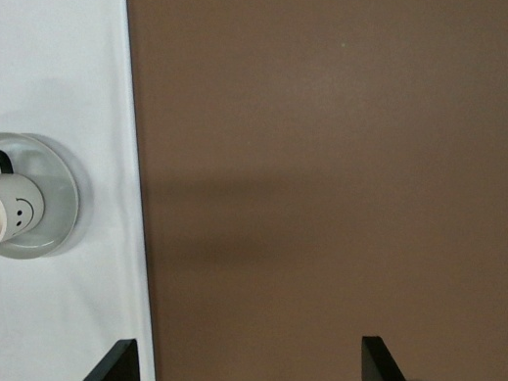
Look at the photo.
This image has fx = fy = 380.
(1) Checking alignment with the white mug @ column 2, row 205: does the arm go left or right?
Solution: Left
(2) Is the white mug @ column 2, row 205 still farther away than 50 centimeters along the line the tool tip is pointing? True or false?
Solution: False
